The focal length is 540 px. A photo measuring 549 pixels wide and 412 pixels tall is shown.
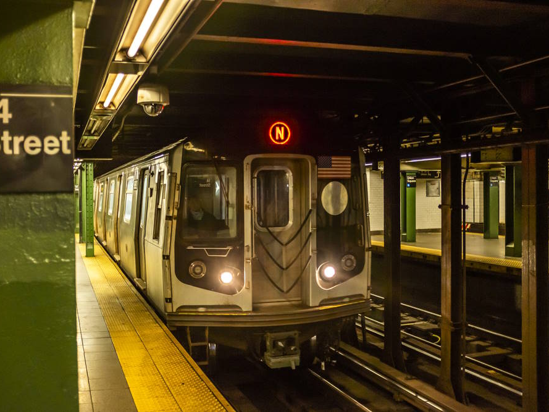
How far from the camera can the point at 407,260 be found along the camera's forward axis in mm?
15182

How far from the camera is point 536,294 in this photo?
527 centimetres

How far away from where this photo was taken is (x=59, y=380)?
2453mm

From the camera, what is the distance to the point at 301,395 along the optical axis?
263 inches

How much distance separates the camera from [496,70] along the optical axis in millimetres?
5352

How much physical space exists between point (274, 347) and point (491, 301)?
7.46 meters

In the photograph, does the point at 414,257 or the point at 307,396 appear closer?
the point at 307,396

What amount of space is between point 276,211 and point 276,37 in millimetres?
2312

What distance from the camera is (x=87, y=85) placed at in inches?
262

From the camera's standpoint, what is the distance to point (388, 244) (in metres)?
7.40

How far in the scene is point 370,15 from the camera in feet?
15.9

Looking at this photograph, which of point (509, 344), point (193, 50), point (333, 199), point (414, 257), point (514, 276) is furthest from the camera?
point (414, 257)

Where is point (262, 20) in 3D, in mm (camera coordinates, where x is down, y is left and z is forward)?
(-1651, 111, 4827)

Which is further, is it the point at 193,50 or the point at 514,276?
the point at 514,276

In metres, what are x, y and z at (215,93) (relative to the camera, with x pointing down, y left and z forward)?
(-1.45, 0.77, 6.99)

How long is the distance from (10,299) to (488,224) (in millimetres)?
18801

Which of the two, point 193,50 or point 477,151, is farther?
point 477,151

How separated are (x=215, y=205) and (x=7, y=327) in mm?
3942

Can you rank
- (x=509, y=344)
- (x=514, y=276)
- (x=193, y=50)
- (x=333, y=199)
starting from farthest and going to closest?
(x=514, y=276) > (x=509, y=344) > (x=333, y=199) > (x=193, y=50)

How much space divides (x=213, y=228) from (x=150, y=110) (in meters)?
1.52

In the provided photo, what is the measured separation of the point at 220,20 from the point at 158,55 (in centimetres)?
126

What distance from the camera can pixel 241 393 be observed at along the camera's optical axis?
6.65 m

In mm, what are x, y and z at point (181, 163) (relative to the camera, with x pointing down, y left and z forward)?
(-485, 1055, 6144)
